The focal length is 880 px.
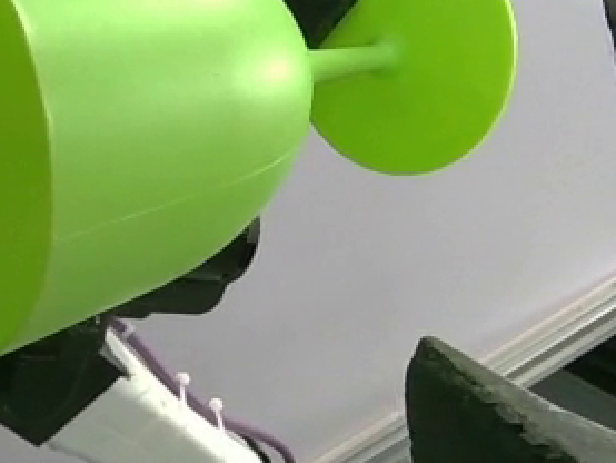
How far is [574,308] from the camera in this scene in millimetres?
953

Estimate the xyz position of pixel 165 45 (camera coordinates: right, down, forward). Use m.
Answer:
(-0.026, -0.034, 0.161)

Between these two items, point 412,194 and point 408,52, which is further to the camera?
point 412,194

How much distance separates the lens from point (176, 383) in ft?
1.639

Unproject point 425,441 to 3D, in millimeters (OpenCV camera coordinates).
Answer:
(18, 33, 142)

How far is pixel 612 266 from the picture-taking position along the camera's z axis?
38.04 inches

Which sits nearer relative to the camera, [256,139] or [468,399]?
[468,399]

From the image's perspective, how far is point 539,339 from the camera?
0.937 metres

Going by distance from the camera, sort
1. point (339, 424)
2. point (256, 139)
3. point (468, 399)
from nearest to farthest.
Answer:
point (468, 399)
point (256, 139)
point (339, 424)

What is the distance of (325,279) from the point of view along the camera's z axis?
2.748 ft

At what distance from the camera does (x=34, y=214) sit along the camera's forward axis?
14.7cm

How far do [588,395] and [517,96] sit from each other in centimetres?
328.3

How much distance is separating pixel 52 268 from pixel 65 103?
0.029 metres

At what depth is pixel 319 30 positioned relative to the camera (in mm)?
265

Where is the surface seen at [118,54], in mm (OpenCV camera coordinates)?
(-33, -31, 152)

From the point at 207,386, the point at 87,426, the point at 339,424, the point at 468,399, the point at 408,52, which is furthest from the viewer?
the point at 339,424

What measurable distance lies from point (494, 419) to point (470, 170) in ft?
2.536

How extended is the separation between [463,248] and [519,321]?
0.112 meters

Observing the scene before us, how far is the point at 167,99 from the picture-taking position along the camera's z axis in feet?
0.526

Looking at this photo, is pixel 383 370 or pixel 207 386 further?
pixel 383 370

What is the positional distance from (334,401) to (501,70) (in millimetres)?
658

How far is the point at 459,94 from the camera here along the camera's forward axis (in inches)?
10.21

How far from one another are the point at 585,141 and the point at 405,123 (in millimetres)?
690
